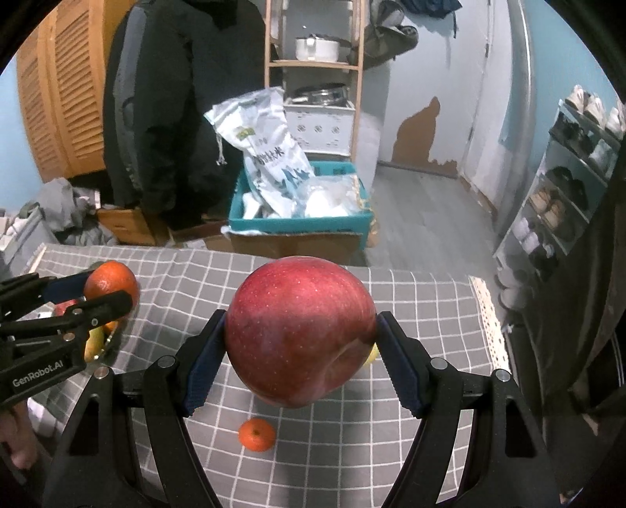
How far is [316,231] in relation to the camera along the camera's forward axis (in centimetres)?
58.4

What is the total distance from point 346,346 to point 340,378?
0.02 metres

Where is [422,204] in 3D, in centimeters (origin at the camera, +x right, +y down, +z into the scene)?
(69.6, -27.8, 126.3)

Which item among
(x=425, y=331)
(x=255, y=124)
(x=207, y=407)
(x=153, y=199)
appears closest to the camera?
(x=207, y=407)

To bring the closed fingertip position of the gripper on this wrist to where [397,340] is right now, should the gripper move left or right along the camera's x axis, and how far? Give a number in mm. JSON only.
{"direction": "right", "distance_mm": 36}

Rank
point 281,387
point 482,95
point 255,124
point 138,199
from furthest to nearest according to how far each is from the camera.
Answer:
point 482,95
point 138,199
point 255,124
point 281,387

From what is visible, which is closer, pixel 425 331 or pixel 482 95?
pixel 425 331

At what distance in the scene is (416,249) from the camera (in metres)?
1.01

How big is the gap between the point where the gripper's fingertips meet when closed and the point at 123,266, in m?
0.14

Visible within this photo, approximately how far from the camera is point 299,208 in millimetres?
607

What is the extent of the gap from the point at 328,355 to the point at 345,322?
0.044 ft

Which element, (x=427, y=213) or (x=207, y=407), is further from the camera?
(x=427, y=213)

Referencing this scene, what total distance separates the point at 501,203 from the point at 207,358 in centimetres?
157.7

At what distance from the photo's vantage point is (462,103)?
3.758 ft

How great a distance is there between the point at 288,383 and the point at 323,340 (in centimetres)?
2.1

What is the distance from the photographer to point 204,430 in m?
0.23

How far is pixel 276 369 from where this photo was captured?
0.253ft

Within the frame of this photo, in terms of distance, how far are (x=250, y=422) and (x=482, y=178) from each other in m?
1.88

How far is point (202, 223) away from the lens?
3.122ft

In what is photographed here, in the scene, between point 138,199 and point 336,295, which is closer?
point 336,295

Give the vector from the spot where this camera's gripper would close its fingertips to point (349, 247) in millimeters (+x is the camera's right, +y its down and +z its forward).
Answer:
(124, -50, 506)

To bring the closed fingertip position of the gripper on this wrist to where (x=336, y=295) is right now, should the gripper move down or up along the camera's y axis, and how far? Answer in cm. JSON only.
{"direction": "up", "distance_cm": 2.1}

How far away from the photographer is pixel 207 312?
363 mm

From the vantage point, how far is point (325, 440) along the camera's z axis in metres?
0.24

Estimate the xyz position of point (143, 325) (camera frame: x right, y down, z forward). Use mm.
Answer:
(-261, 118, 319)

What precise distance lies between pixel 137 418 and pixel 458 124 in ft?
6.69

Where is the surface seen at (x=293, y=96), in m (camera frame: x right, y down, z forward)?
(-0.035, -0.558, 0.734)
